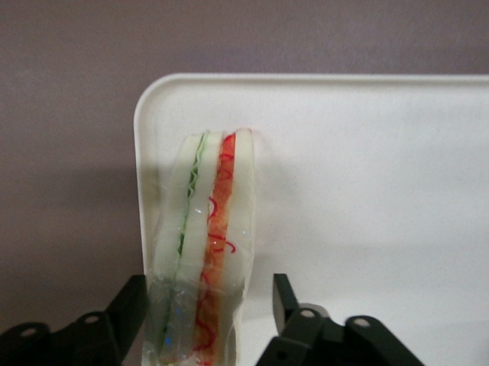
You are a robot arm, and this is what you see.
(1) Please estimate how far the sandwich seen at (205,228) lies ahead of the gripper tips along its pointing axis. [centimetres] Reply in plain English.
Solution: 0.6 centimeters more.
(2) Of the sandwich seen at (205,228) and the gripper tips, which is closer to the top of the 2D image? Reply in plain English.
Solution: The sandwich seen at (205,228) is closer to the top edge than the gripper tips.
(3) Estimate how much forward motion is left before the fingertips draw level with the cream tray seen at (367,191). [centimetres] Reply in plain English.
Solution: Looks like 5.6 centimeters.
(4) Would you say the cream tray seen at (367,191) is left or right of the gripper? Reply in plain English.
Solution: Going by the photo, right.
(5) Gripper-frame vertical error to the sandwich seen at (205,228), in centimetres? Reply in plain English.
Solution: 2.9 centimeters up in the tool frame.
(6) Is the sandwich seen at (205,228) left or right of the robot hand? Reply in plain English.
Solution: Should be left.
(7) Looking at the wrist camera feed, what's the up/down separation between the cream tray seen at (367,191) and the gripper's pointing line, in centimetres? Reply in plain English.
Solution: Around 4.1 centimeters up, I think.
